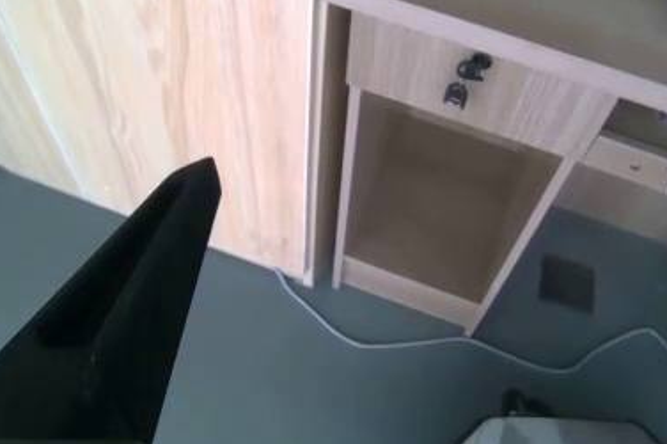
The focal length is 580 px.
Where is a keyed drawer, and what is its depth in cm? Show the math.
Position in the image: (407, 63)
Opposite edges: (351, 48), (580, 123)
Size in the image = √((580 − 351)² + (123 − 48)²) = 241 px
True size ≈ 26.1 cm
Depth = focal length × true size / size in the image = 580 × 26.1 / 241 = 62.8 cm
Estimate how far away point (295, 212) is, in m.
0.883
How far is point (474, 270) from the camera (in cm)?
102.2
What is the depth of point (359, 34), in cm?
61.4
